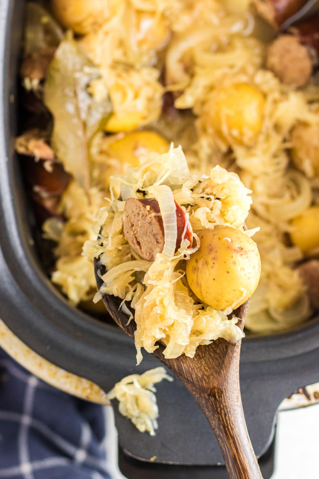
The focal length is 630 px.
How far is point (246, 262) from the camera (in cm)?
31.5
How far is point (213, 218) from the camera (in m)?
0.33
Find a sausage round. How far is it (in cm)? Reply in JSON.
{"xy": [150, 227], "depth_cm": 31.5}
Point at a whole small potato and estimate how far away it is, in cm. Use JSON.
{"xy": [224, 267], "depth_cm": 31.3}
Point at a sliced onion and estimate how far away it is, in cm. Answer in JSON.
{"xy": [166, 217], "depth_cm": 31.3}
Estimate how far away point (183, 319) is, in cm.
32.0
